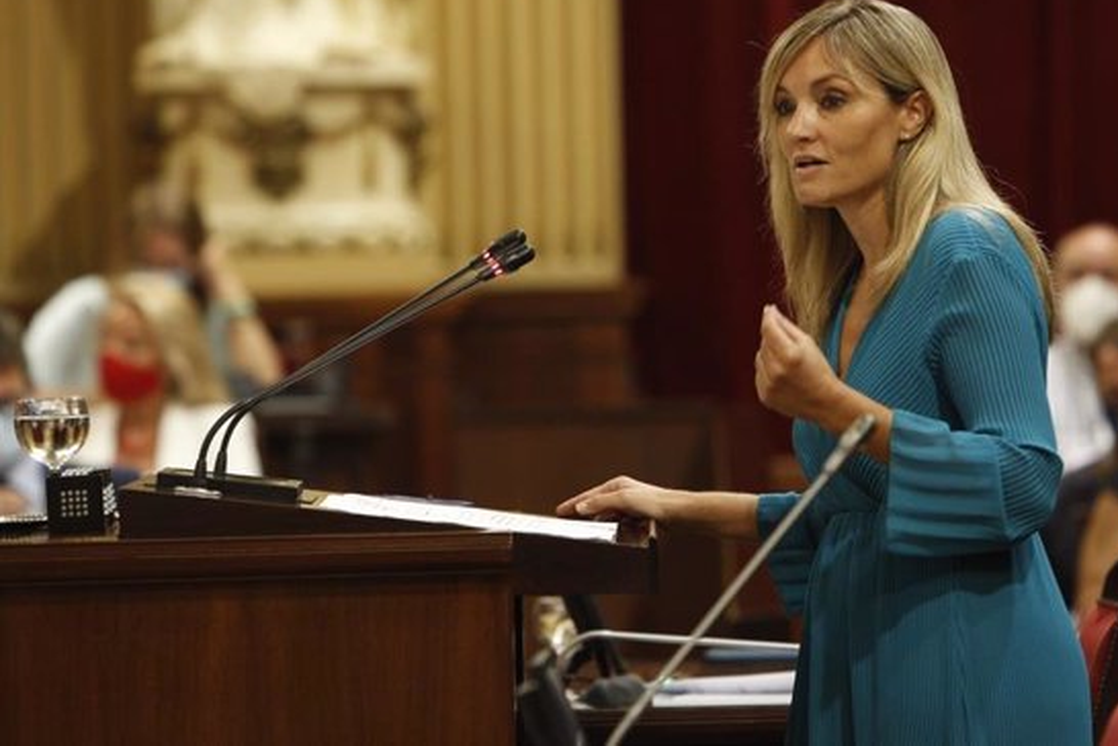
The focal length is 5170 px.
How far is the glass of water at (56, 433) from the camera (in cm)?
647.3
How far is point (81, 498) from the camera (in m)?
5.988
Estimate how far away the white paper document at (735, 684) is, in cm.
759.4
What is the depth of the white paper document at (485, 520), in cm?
593.0
